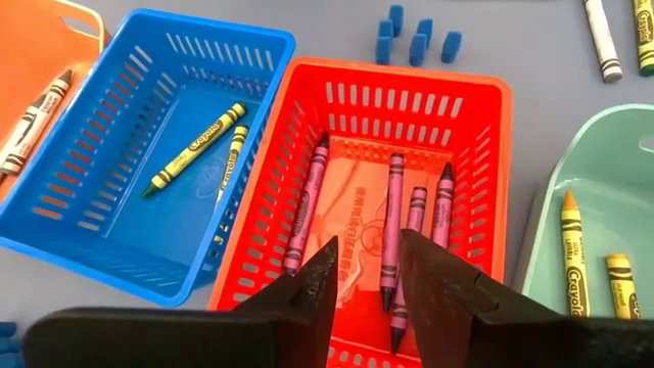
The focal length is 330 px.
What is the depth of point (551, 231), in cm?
18.2
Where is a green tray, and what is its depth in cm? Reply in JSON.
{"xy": [605, 167], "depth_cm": 17.5}
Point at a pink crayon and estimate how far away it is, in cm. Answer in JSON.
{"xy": [419, 194], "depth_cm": 19.0}
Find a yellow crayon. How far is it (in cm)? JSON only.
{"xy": [159, 180], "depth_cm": 21.3}
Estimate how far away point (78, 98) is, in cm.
18.2
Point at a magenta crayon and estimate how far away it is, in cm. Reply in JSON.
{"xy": [395, 168], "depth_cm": 19.8}
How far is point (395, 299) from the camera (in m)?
0.174
